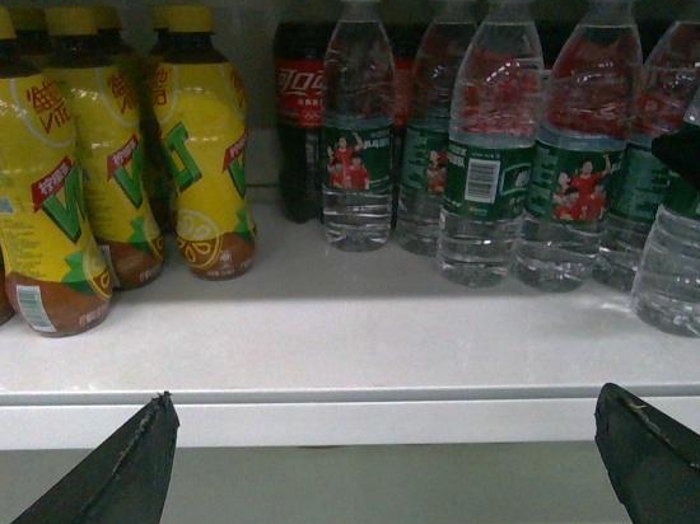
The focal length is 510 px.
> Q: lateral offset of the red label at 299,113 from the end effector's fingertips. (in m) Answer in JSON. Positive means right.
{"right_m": -0.041}
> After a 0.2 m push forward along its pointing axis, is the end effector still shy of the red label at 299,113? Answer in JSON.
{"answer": true}
